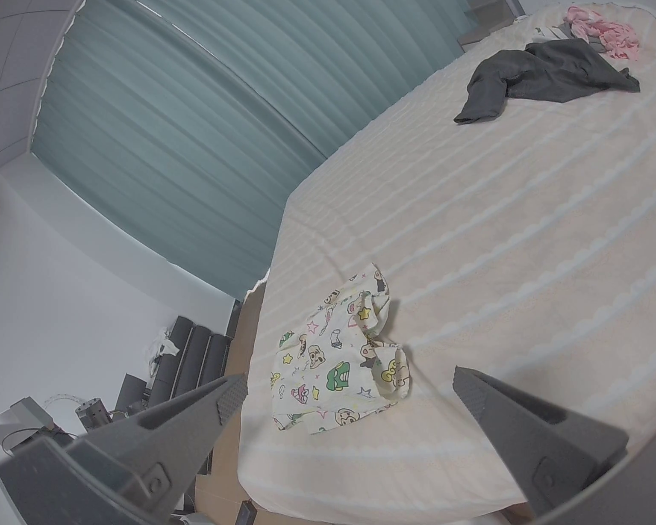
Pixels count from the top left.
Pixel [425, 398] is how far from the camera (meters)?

0.24

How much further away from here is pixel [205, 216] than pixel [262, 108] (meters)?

0.49

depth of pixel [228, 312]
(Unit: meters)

2.21

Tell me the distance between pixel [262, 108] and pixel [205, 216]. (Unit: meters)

0.99

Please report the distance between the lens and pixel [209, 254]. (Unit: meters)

1.97

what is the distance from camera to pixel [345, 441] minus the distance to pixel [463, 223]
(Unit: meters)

-0.06

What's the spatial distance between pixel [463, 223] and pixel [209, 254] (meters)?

2.12

